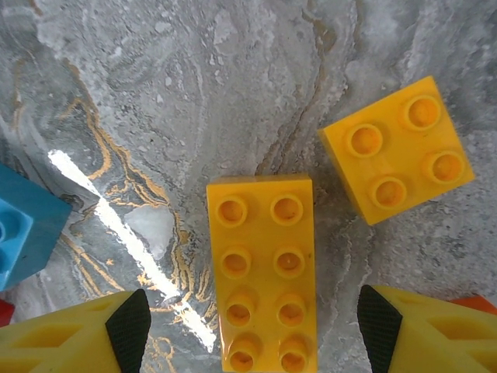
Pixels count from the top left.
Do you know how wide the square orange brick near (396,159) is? Roughly 33 millimetres
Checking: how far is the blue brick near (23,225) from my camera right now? Roughly 100 millimetres
